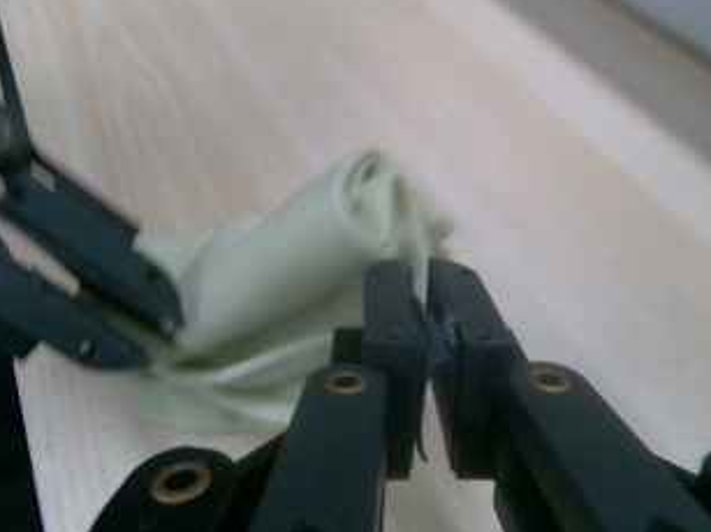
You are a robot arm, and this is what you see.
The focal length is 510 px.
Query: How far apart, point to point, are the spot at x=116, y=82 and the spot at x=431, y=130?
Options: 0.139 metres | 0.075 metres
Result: 0.139 metres
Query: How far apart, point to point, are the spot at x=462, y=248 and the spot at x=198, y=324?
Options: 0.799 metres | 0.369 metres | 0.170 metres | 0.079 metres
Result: 0.079 metres
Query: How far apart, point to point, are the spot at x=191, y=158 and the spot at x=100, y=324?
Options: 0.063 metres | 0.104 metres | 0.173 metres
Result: 0.104 metres
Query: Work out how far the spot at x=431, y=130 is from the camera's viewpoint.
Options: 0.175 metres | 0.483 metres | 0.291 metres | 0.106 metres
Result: 0.175 metres
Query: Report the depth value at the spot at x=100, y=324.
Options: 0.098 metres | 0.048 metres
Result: 0.098 metres
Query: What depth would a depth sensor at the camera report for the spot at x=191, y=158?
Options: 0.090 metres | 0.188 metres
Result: 0.188 metres
